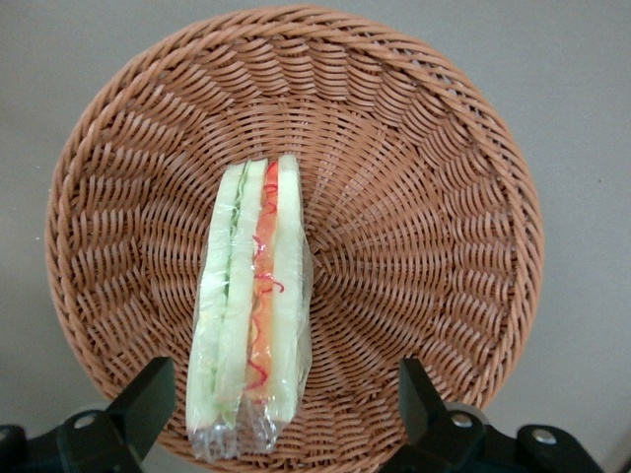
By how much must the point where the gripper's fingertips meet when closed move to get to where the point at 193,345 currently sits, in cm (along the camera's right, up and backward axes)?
(-4.5, 0.4, -1.3)

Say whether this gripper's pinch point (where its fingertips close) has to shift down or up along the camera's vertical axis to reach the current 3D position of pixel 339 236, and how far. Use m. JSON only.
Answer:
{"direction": "up", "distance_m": 0.056}

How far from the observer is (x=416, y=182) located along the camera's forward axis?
25.2 cm

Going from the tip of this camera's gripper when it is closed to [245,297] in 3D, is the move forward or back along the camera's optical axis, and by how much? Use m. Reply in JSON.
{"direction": "forward", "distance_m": 0.023}

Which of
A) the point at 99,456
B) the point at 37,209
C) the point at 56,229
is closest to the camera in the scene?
the point at 99,456

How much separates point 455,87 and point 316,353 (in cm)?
19.5

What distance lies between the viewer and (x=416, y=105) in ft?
0.711

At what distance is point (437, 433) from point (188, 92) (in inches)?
8.50

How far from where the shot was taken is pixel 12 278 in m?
0.293

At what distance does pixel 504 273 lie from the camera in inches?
8.93

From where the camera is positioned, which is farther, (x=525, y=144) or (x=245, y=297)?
(x=525, y=144)

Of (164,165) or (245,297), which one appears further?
(164,165)

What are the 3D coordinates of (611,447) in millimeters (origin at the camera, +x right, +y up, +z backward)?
(233, -164, -303)

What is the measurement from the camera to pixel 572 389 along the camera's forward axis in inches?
11.58

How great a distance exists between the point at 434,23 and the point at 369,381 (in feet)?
0.820

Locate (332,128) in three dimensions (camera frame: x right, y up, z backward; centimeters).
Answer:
(0.9, 7.3, -24.8)

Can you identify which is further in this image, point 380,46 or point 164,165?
point 164,165

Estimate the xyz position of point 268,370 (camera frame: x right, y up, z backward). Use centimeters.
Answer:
(-2.2, -5.8, -17.2)

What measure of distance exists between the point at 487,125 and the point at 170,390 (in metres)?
0.196

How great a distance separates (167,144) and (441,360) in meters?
0.234

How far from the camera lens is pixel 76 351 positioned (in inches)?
9.63

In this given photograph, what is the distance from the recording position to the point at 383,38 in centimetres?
19.4

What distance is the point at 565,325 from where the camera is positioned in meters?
0.283

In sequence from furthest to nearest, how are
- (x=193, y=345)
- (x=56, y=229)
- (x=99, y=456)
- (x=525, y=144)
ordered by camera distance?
(x=525, y=144) → (x=56, y=229) → (x=193, y=345) → (x=99, y=456)

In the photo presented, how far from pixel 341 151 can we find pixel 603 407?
28.3 centimetres

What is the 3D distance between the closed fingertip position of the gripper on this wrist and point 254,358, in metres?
0.019

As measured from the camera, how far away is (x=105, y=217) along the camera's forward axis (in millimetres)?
244
